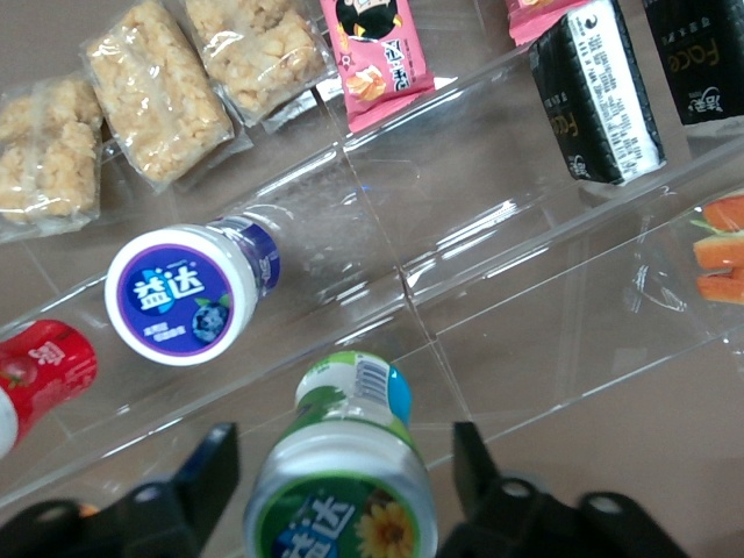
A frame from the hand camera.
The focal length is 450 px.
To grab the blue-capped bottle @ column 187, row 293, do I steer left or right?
Left
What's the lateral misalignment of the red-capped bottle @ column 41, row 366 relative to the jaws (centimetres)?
Left 16.0cm
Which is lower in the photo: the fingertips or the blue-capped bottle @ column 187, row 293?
The fingertips
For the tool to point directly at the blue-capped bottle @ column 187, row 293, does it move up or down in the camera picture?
Up
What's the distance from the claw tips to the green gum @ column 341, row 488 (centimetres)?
3.7cm
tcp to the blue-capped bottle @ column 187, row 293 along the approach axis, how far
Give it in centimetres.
2.2cm
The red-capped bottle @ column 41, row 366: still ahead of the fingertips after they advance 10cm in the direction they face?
No
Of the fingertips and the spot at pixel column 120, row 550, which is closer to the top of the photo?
The fingertips
